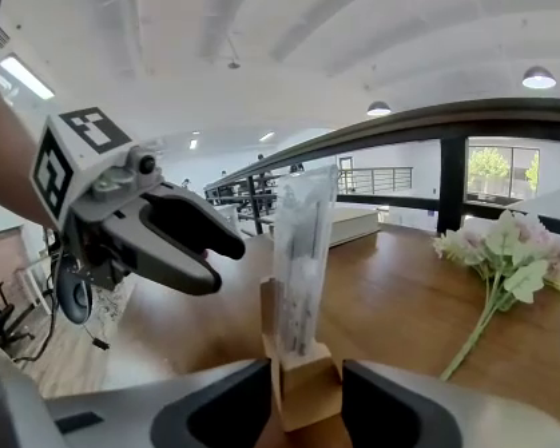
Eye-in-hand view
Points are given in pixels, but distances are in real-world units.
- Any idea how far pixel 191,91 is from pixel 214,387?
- 453.2 centimetres
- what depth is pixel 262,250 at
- 44.7 centimetres
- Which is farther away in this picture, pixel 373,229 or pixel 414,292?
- pixel 373,229
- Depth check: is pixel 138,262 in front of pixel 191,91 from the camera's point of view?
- yes
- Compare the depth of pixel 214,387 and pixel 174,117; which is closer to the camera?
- pixel 214,387
